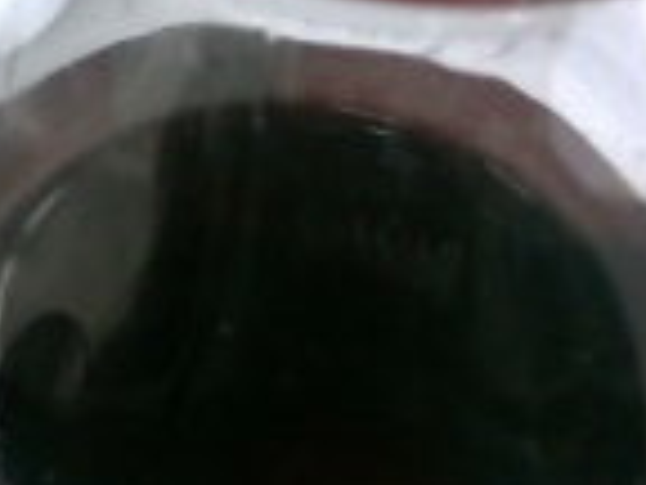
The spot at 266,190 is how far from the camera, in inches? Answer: 2.7 in
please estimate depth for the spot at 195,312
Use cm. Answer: 7.0 cm
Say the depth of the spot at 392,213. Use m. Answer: 0.070 m
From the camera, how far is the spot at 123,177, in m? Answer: 0.070 m
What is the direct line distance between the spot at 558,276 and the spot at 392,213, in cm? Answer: 1.3 cm
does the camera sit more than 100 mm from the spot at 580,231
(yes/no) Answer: no
